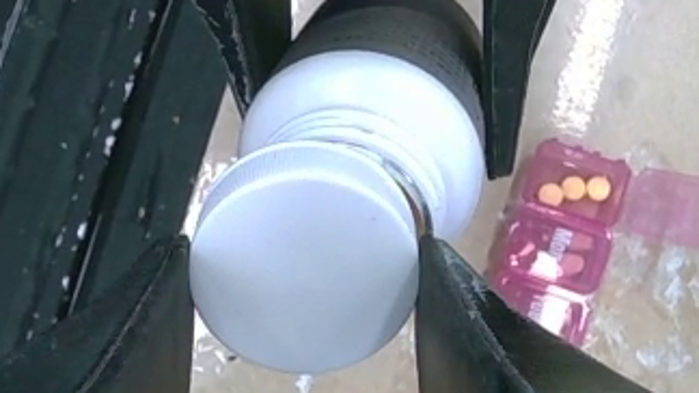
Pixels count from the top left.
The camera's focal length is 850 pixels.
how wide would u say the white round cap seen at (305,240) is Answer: The physical width of the white round cap seen at (305,240) comes out to 37 millimeters.
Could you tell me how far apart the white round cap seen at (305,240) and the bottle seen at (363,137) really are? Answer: The straight-line distance between the white round cap seen at (305,240) and the bottle seen at (363,137) is 24 millimeters.
